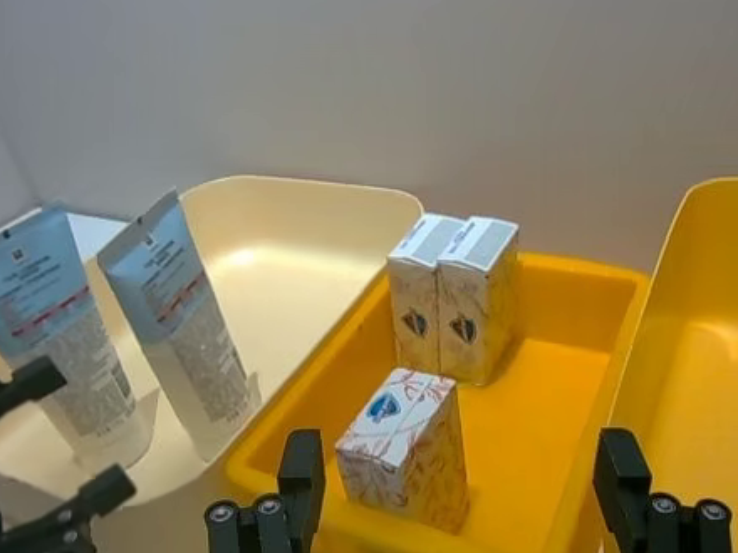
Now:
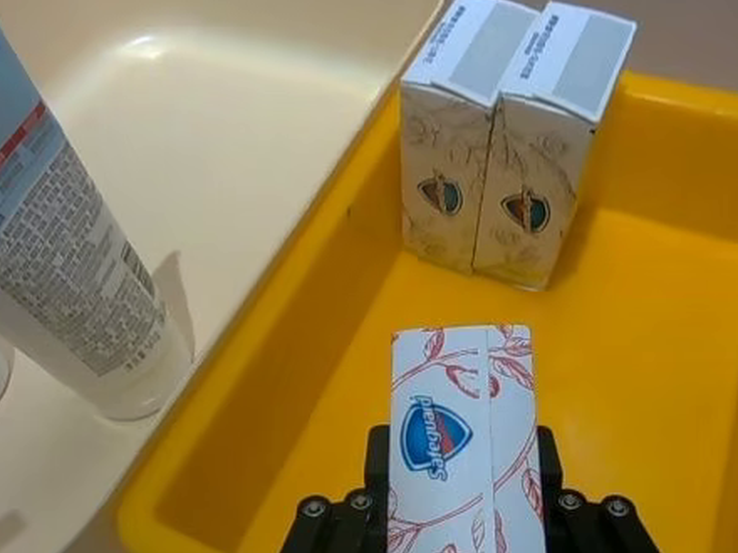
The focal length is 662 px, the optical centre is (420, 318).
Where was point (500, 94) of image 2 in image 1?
[438, 261]
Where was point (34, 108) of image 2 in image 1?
[201, 271]
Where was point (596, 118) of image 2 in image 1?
[486, 269]
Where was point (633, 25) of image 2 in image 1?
[515, 226]
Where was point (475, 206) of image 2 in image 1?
[435, 329]
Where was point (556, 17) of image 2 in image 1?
[473, 223]
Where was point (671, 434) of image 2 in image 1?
[559, 461]
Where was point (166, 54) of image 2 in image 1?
[259, 258]
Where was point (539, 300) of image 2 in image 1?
[481, 390]
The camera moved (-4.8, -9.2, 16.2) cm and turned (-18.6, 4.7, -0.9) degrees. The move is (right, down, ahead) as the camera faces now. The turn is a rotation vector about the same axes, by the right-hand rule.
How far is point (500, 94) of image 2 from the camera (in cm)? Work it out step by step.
In image 1: (438, 261)
Lens distortion: small
Without the rotation = (438, 261) rotated by (18.6, -4.7, 0.9) degrees = (385, 29)
Disparity in x = 385 - 500 = -115 px
Pixels from centre = 385 - 420 = -35 px
Depth = (focal length * move right - pixels from centre * move ahead) / disparity = (662 * (-4.8) - (-35) * 16.2) / (-115) = (-3177.6 - (-567)) / (-115) = -2610.6 / (-115) = 22.7 cm
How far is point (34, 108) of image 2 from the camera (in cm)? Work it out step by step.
In image 1: (201, 271)
Lens distortion: small
Without the rotation = (201, 271) rotated by (18.6, -4.7, 0.9) degrees = (120, 31)
Disparity in x = 120 - 34 = 86 px
Pixels from centre = 120 - 420 = -300 px
Depth = (focal length * move right - pixels from centre * move ahead) / disparity = (662 * (-4.8) - (-300) * 16.2) / 86 = (-3177.6 - (-4860)) / 86 = 1682.4 / 86 = 19.6 cm
